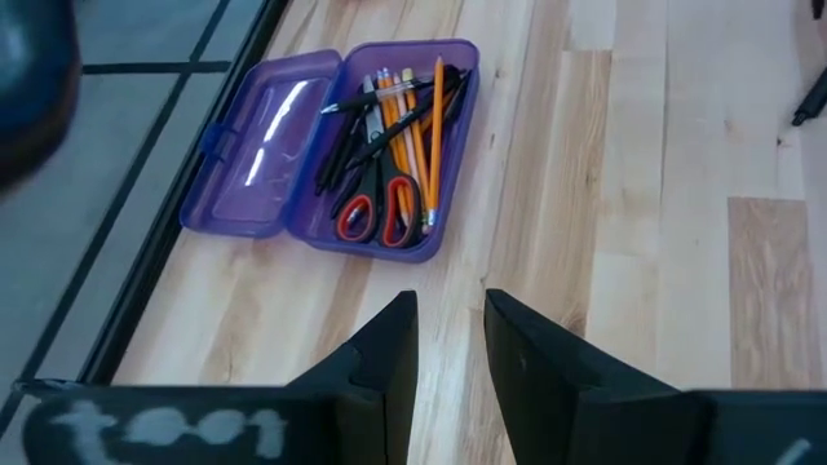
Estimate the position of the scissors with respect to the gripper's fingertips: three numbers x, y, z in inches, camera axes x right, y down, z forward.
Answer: [-1.9, -1.8, 9.5]
